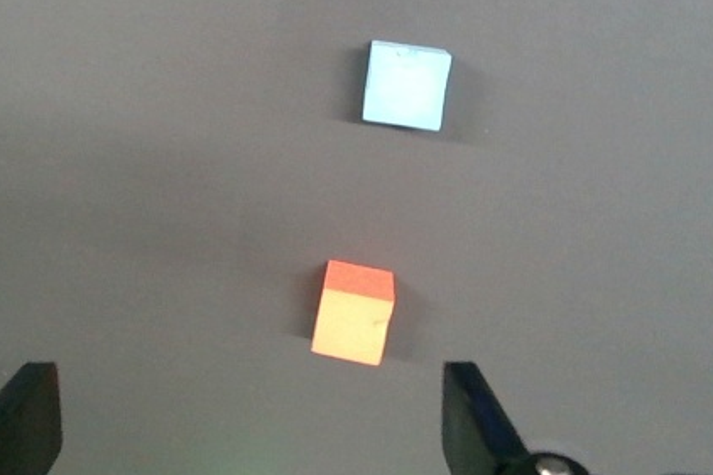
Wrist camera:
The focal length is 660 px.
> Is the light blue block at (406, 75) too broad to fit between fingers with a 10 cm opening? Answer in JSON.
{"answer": false}
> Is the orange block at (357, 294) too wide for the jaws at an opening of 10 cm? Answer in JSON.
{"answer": false}
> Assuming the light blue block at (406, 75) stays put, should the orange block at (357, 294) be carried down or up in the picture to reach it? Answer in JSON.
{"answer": "up"}
